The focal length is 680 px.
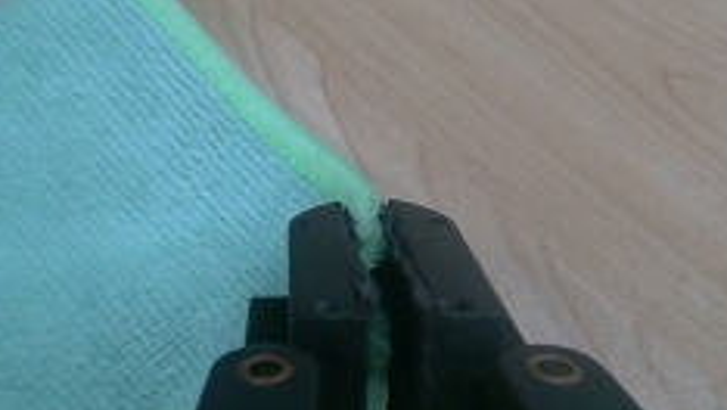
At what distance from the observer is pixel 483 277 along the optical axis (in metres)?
0.083

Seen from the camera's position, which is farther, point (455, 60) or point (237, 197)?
point (455, 60)

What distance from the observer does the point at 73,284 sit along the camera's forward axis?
0.103 metres

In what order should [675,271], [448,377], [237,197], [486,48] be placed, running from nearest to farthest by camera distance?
1. [448,377]
2. [237,197]
3. [675,271]
4. [486,48]

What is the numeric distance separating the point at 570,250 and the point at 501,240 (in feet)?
0.043

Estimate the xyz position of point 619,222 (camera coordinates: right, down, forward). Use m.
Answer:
(0.050, 0.003, 0.137)

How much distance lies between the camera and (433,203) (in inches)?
5.40

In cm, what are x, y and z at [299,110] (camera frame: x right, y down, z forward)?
(-1.4, -2.0, 14.6)

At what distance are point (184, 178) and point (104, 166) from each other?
1.4 cm

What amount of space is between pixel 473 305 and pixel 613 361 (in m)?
0.060

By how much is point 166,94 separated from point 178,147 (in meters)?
0.011

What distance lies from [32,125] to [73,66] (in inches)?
0.54

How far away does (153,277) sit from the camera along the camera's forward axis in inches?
4.10

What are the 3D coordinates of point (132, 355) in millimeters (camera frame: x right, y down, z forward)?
(-34, 22, 97)

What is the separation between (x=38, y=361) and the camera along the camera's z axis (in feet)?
0.317

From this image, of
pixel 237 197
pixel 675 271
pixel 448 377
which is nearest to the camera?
pixel 448 377

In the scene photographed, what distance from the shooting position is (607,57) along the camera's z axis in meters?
0.153

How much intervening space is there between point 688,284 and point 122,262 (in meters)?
0.103

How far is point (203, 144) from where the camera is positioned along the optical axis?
0.376 ft

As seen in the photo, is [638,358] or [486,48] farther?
[486,48]

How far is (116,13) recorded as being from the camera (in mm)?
127

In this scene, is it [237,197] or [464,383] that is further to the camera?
[237,197]

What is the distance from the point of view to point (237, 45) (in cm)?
15.3
